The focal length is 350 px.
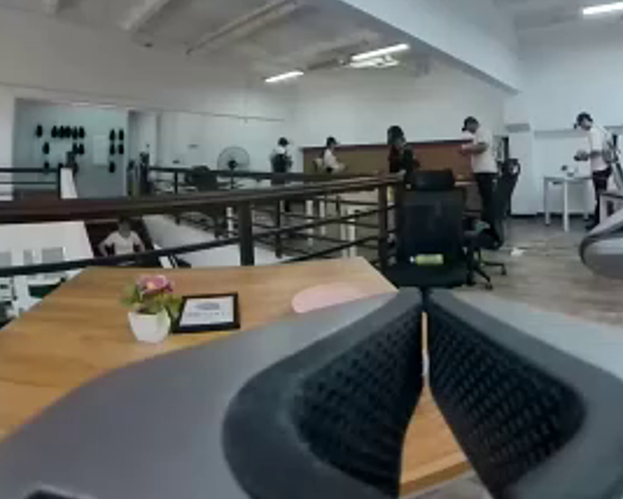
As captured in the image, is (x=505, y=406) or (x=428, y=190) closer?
(x=505, y=406)

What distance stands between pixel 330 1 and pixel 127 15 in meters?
4.726

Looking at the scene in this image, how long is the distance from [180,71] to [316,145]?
2785mm

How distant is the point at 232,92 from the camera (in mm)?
5687

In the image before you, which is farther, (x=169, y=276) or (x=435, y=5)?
(x=435, y=5)

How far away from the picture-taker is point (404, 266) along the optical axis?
2317 mm

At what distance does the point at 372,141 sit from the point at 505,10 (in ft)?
9.603

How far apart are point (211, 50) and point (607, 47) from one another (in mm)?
6510

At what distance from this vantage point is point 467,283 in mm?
2008

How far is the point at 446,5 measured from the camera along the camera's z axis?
2601 mm

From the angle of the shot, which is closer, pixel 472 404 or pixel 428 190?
pixel 472 404

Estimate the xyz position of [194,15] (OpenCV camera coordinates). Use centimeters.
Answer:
(-197.5, -332.6, 462.1)

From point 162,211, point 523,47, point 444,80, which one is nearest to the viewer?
point 162,211

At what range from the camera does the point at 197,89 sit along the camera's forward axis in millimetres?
5733

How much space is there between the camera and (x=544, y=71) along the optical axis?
3898 millimetres

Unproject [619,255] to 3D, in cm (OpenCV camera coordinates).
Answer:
(18.5, 1.8, 17.1)

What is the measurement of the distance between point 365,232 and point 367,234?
0.033 m

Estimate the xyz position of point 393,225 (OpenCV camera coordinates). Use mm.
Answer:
(597, -167, 2618)

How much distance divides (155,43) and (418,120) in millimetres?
4721

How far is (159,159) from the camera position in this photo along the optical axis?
5.923m

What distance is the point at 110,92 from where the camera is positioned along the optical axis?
5.289 meters

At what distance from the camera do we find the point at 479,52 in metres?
3.128

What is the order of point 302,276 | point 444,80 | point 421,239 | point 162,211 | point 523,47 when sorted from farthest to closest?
point 444,80 → point 523,47 → point 421,239 → point 162,211 → point 302,276
